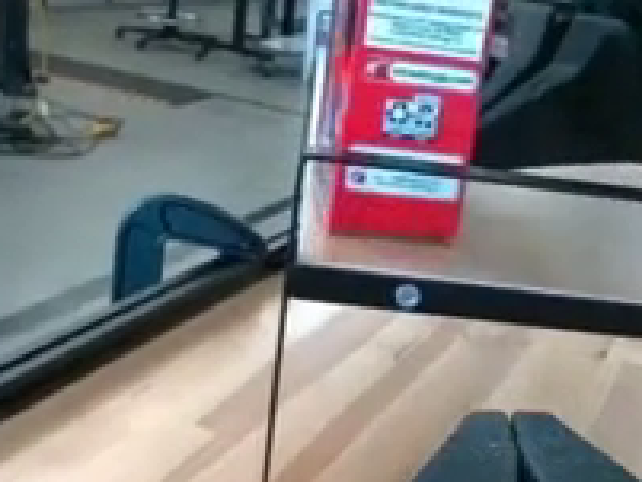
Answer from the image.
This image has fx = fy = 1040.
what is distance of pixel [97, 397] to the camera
52 cm from the camera.

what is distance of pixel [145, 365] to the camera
56 cm from the camera.

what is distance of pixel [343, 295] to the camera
31 cm from the camera.

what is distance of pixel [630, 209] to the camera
42 cm from the camera.

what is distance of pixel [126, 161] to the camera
440 cm from the camera.

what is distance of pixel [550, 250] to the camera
34 cm from the camera.

